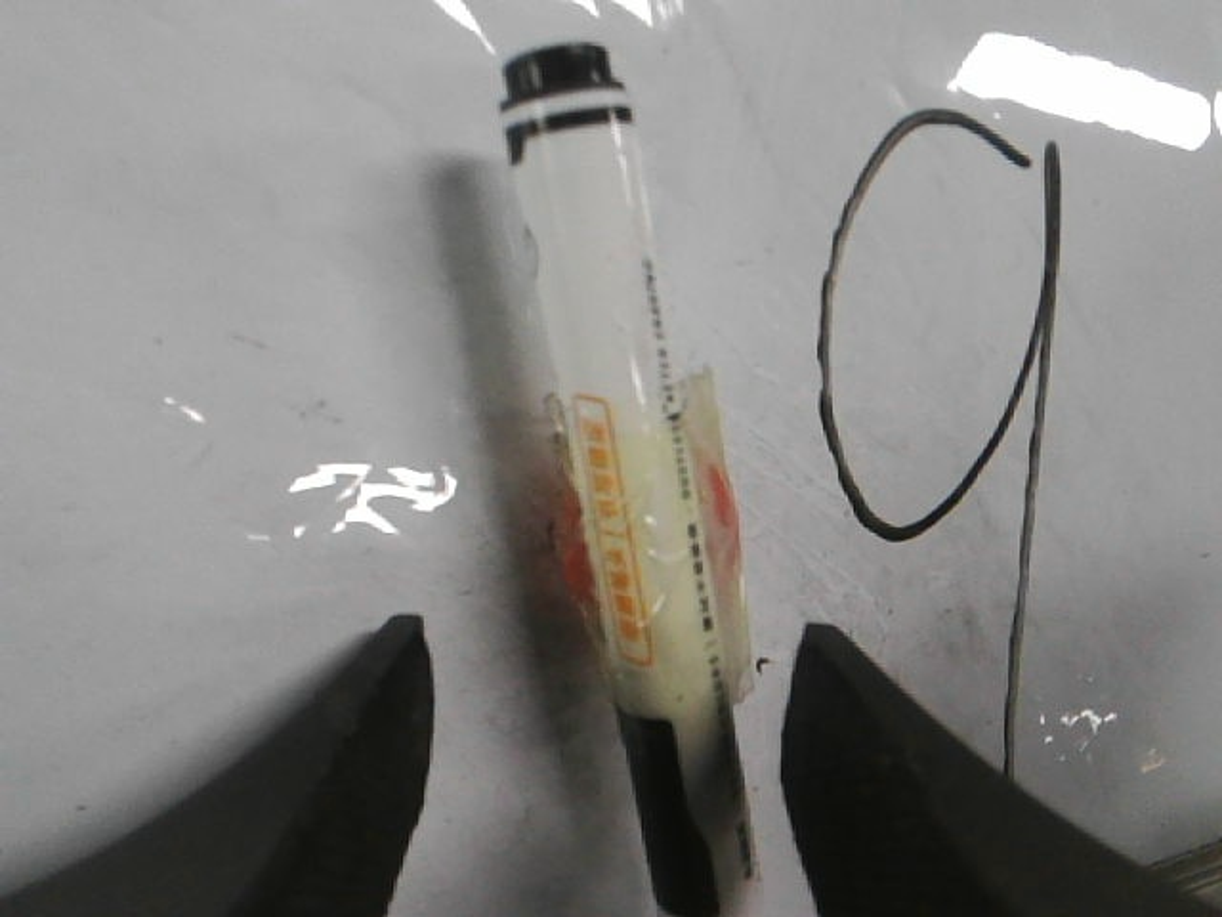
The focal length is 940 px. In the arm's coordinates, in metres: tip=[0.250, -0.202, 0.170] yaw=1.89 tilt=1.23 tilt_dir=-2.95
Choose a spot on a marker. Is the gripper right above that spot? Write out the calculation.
Marker: at (611, 423)
Going straight down, the gripper lands at: (608, 688)
Error right in the image ≈ -0.010 m
Error up in the image ≈ 0.017 m
Image right, in the arm's axes = (cos(yaw), sin(yaw)) = (cos(1.89), sin(1.89)) = (-0.314, 0.949)
Image up, in the arm's axes = (-sin(yaw), cos(yaw)) = (-0.949, -0.314)
Move = error right × image right + error up × image up = -0.010 × (-0.314, 0.949) + 0.017 × (-0.949, -0.314) = (-0.013, -0.015) m
New position = tip + move = (0.250, -0.202) + (-0.013, -0.015) = (0.237, -0.217) m
Distance to move = √((-0.013)² + (-0.015)²) = 0.01985 m
Lined up (within 0.02 m)? 0.01985 < 0.02, so yes
